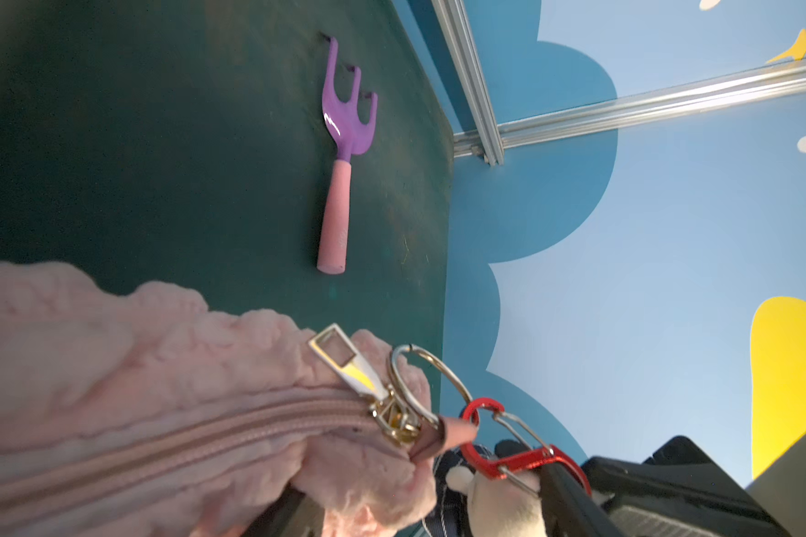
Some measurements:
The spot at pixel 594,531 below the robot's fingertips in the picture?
yes
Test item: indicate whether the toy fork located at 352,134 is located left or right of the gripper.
left
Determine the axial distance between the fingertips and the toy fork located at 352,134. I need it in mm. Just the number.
272
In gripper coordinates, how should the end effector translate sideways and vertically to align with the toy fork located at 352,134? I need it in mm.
79 to the left, 86 up
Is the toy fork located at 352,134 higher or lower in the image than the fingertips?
higher
